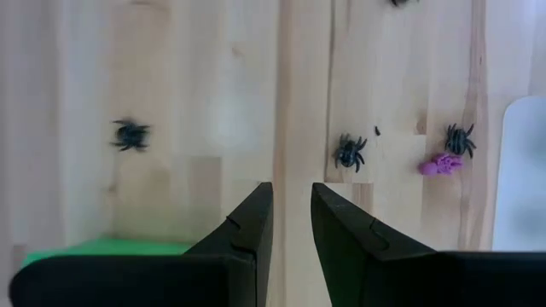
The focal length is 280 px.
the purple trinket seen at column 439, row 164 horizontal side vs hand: right
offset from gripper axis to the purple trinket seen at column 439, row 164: 13.1 cm right; 3.4 cm down
